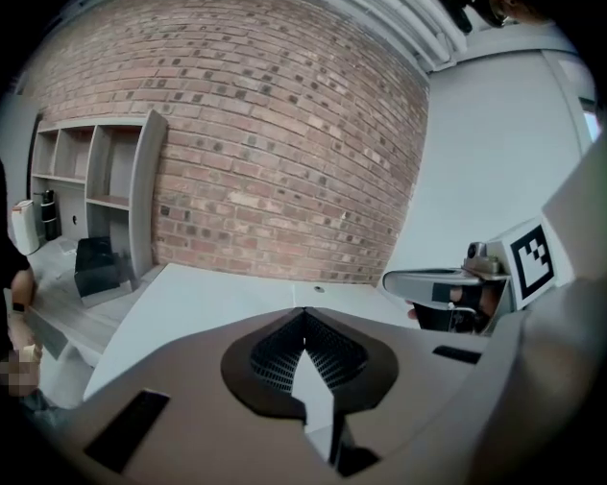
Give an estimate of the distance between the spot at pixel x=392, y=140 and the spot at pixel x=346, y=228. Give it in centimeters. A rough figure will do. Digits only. 60
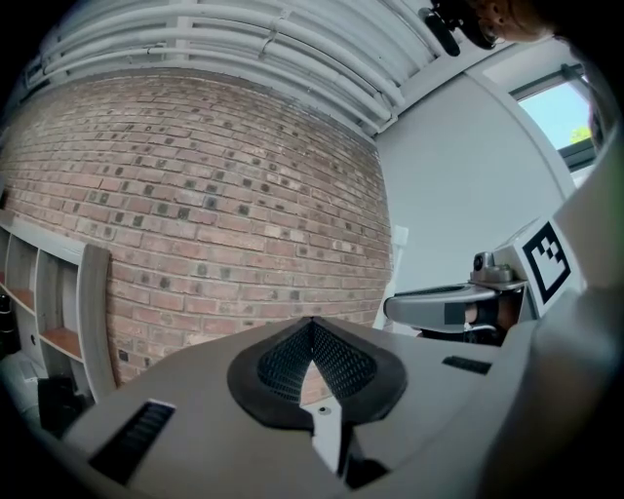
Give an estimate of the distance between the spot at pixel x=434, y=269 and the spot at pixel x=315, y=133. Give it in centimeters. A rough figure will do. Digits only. 110
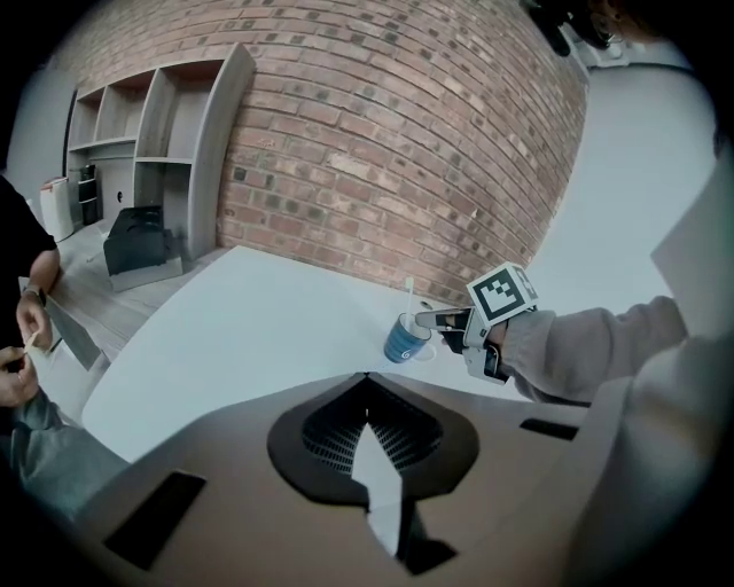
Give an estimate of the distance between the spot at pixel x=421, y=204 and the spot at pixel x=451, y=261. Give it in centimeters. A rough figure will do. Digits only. 27
